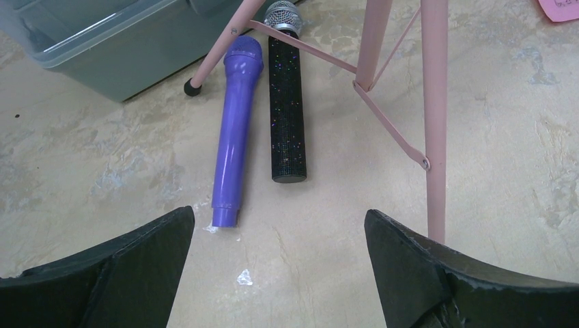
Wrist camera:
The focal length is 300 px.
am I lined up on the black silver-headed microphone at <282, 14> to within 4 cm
Yep
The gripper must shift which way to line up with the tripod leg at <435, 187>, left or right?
Right
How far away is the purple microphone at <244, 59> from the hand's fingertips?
25.9 cm
